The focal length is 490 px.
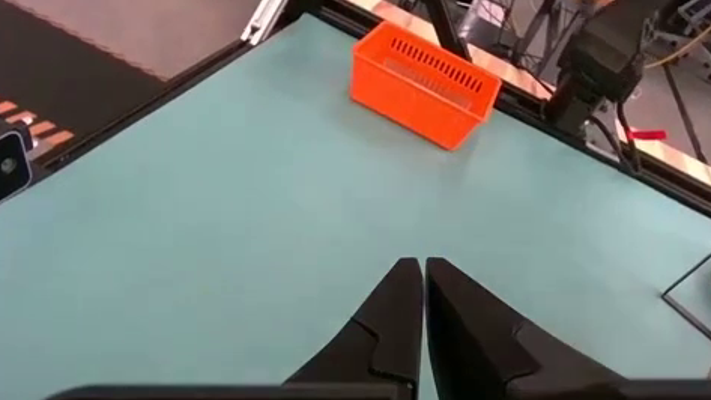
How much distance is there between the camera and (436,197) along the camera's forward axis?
450 millimetres

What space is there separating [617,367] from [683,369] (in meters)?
0.07

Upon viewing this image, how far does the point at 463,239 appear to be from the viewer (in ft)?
1.38

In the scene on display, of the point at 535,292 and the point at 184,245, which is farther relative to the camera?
the point at 535,292

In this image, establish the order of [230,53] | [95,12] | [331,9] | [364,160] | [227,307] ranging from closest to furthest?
[227,307] < [364,160] < [230,53] < [331,9] < [95,12]

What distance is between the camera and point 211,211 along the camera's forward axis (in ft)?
1.18

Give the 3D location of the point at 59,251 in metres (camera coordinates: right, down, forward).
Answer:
(-0.177, 0.031, 0.302)

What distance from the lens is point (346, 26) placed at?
623 millimetres

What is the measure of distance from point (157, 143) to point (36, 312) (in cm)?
15.7

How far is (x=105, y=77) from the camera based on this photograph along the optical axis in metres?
1.78

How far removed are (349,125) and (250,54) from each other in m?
0.14

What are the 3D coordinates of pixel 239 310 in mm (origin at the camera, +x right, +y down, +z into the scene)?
(-72, 69, 310)

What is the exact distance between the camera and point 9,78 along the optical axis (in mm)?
1645

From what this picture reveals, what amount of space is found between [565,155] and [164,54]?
1.80m

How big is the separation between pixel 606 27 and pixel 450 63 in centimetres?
17.3

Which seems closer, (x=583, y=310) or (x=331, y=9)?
(x=583, y=310)

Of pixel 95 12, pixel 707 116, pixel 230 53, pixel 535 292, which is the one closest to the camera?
pixel 535 292

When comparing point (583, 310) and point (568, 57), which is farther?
point (568, 57)

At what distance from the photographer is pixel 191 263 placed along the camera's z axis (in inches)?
12.75

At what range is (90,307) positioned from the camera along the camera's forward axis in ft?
0.93

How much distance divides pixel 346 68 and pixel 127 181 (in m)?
0.29

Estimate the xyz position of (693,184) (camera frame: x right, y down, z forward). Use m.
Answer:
(0.447, -0.021, 0.611)

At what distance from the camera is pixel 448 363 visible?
0.08 meters
